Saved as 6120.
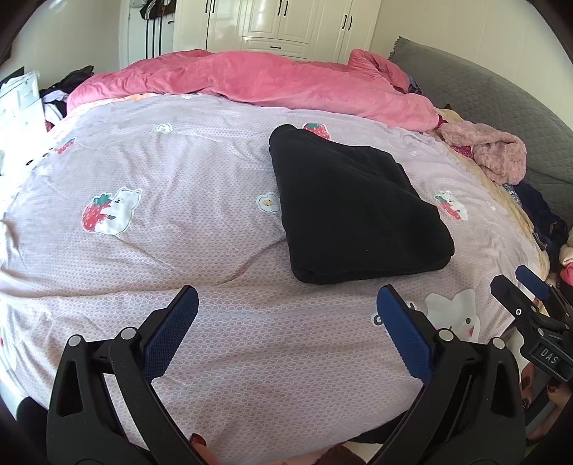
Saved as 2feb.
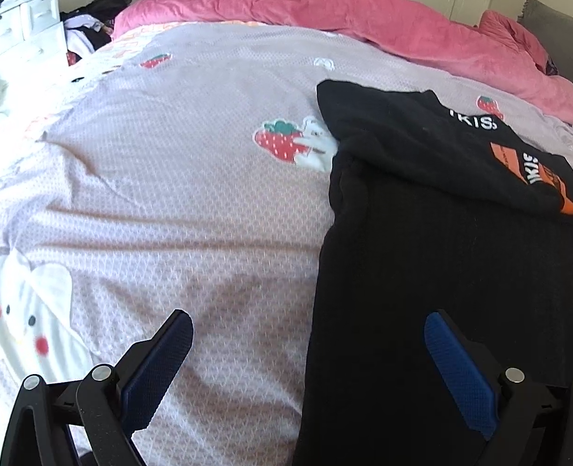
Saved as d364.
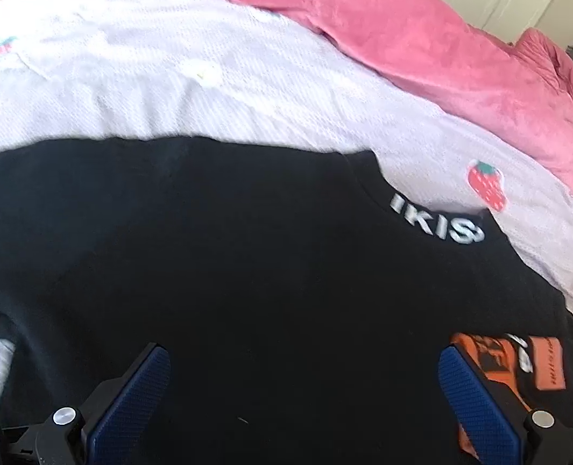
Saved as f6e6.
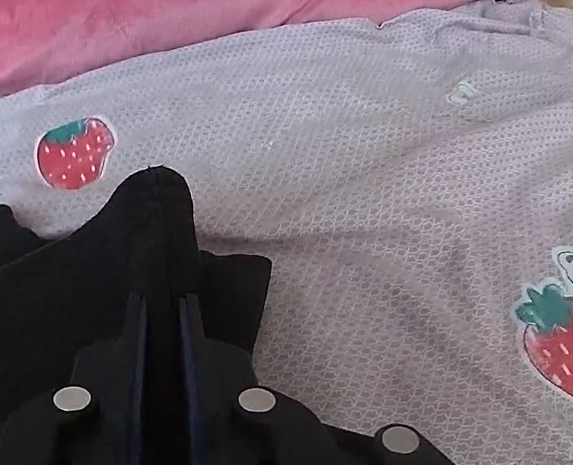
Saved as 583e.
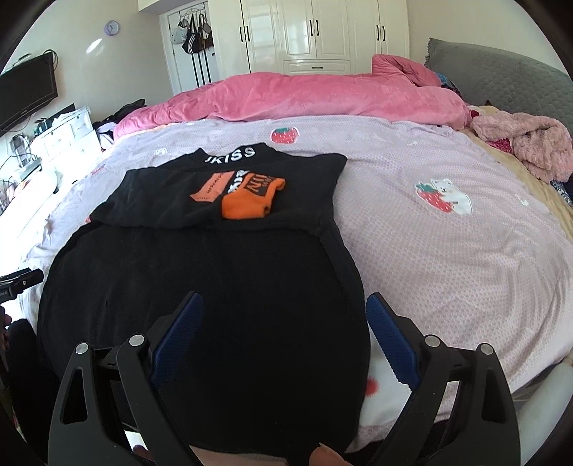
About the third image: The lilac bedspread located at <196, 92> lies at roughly 254 mm from the camera.
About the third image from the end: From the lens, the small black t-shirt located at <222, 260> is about 160 mm away.
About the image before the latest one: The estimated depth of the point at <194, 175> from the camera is 261 mm.
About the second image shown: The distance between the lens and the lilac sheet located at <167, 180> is 203 mm.
